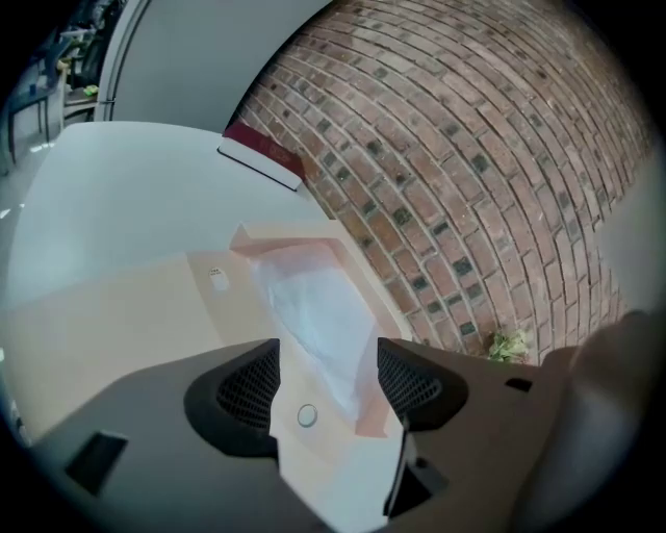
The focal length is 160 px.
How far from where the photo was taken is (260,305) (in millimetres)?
209

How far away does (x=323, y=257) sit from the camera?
0.36m

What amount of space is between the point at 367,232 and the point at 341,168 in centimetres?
22.7

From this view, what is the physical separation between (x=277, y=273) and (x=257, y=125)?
79.7 cm

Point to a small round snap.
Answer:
(305,415)

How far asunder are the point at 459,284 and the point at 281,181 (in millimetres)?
596

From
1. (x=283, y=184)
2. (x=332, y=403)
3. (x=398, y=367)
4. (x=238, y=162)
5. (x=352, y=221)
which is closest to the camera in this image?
(x=398, y=367)

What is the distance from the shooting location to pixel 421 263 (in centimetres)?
42.7

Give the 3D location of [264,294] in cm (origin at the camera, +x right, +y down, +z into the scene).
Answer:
(-10.1, 4.3, 22.3)

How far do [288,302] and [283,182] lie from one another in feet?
1.15

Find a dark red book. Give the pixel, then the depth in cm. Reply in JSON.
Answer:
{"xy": [264, 154], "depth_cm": 34.6}

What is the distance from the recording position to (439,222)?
37.6 centimetres

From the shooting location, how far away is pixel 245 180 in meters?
0.32

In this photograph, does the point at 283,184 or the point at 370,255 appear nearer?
the point at 283,184

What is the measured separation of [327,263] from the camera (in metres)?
0.36

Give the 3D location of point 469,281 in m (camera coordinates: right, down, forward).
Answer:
(0.395, 0.048, 0.371)

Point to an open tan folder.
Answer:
[125,313]

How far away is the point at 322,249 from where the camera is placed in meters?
0.37

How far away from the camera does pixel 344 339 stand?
0.28 m

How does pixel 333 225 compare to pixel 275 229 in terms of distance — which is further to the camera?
pixel 333 225
